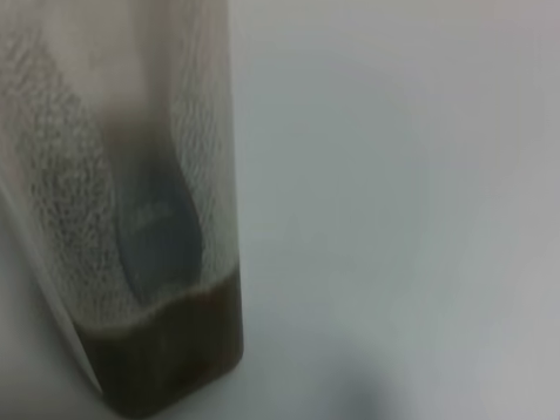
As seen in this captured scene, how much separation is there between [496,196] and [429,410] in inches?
2.98

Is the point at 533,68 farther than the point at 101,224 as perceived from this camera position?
Yes

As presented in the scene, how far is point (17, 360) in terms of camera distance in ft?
0.587

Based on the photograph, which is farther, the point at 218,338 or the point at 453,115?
the point at 453,115

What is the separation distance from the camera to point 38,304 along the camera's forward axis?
0.624 ft

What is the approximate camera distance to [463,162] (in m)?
0.229

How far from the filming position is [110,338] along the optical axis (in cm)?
14.2

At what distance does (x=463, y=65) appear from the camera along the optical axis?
0.259 m

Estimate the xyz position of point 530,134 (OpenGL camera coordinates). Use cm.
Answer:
(8.1, 2.5, -23.7)

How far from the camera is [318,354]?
183 mm

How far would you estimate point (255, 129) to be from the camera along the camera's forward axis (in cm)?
23.6

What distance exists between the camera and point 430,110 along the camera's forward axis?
0.243 m

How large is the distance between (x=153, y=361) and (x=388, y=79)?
5.63 inches

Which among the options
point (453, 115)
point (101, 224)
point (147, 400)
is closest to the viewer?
point (101, 224)

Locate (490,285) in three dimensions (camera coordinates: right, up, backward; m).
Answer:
(0.058, -0.021, -0.198)

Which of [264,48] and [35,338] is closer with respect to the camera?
[35,338]

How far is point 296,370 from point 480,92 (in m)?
0.126

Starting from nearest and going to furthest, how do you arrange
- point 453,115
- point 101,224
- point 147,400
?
1. point 101,224
2. point 147,400
3. point 453,115

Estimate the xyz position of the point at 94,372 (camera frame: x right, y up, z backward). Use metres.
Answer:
(-0.042, -0.036, -0.157)

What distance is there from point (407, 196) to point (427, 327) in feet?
0.151

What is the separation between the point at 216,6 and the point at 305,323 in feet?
0.464

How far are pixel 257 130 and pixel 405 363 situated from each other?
9.3cm

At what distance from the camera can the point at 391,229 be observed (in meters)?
0.210
